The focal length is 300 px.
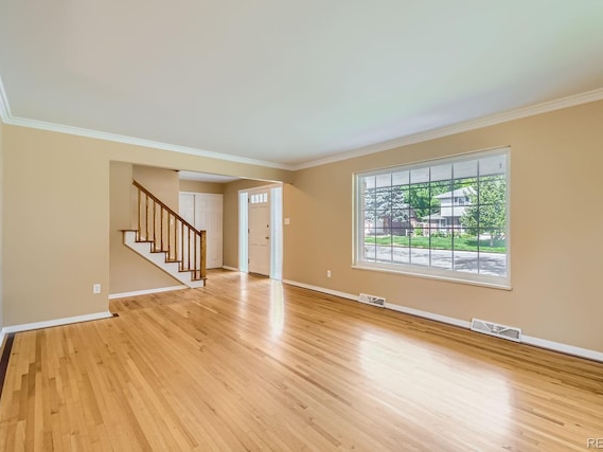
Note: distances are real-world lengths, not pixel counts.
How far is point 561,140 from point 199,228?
7615 mm

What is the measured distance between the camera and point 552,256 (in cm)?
290

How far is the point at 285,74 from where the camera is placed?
2417 mm

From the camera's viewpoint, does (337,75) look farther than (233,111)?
No

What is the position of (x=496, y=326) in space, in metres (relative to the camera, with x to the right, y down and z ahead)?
(2.20, 1.13, 3.26)

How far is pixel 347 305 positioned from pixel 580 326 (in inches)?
107

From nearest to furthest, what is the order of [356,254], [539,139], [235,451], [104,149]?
1. [235,451]
2. [539,139]
3. [104,149]
4. [356,254]

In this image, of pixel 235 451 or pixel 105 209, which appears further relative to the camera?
pixel 105 209

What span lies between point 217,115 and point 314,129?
1.18 meters

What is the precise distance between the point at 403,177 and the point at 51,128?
4.58 m

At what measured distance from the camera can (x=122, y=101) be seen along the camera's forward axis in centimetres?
301

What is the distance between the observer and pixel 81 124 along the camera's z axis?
3749 millimetres

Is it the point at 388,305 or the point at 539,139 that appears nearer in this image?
the point at 539,139

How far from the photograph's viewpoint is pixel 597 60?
213cm

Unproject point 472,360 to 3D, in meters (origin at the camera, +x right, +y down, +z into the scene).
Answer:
(1.58, 1.25, 2.70)

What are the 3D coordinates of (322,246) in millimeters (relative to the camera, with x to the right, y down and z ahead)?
(403, 370, 5498)

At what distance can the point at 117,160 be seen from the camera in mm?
4217

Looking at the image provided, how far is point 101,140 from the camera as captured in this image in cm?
409

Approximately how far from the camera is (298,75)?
2432 millimetres

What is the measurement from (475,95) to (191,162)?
3.98 m

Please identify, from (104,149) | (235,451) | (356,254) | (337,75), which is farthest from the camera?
(356,254)

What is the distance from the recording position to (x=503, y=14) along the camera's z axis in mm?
1682

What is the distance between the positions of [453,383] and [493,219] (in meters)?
2.01
